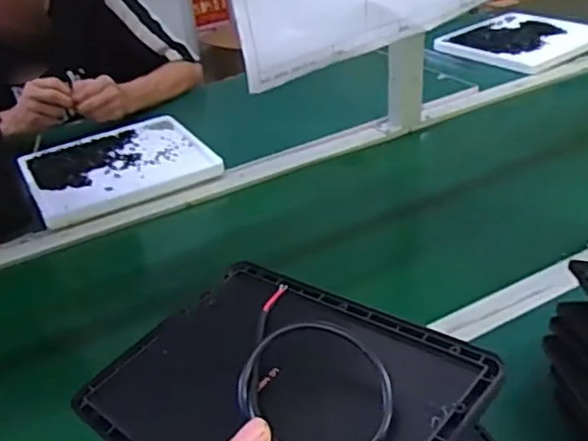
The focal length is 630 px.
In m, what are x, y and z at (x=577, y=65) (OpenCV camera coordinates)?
(0.581, -0.317, 1.324)

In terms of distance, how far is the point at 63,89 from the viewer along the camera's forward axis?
1119 mm

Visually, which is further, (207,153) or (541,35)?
(541,35)

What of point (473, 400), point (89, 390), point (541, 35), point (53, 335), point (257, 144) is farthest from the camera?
point (541, 35)

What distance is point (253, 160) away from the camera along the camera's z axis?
1.04m

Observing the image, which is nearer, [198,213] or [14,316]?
[14,316]

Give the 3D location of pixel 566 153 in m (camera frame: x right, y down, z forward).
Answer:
(0.512, -0.125, 1.205)

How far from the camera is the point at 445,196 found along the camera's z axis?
110.5cm

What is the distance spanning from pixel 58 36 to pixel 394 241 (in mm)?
804

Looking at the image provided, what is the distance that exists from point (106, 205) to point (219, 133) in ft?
0.86

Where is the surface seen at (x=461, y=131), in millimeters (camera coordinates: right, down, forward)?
(312, -165, 1191)

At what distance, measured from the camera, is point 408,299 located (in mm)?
1118

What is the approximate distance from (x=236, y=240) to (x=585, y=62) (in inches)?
33.49

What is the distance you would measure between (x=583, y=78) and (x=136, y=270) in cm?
93.1

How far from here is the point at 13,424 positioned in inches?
27.71

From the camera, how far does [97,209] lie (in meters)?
0.95

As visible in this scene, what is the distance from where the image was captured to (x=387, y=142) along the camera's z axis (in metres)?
1.13

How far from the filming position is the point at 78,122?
4.339 ft

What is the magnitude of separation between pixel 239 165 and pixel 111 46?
50.9 centimetres

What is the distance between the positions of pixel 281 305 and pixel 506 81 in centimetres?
109.4

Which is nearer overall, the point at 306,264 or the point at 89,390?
the point at 89,390

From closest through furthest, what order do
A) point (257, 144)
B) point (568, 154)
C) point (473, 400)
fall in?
point (473, 400) → point (257, 144) → point (568, 154)

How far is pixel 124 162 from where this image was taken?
105.6cm
